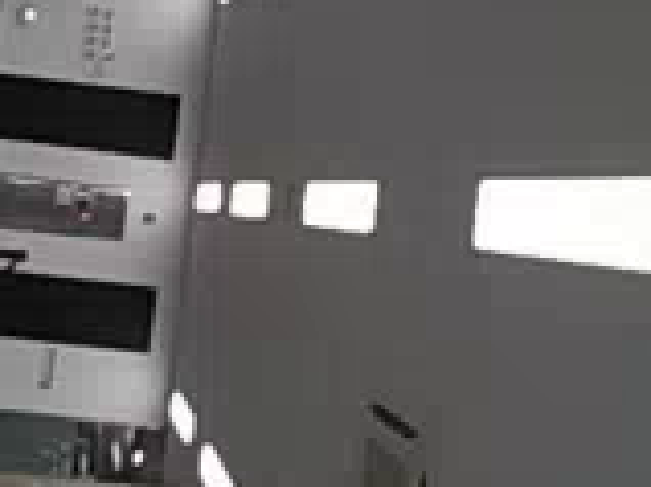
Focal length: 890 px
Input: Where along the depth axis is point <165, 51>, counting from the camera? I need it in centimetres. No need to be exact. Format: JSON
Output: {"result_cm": 919}
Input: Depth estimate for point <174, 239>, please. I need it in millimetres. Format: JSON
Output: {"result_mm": 9406}
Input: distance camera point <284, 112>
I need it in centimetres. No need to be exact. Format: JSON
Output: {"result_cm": 668}
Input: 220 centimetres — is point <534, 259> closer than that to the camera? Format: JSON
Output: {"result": false}
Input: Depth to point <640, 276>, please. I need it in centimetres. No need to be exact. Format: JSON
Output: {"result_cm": 277}
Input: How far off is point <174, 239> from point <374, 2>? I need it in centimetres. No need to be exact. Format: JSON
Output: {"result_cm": 484}
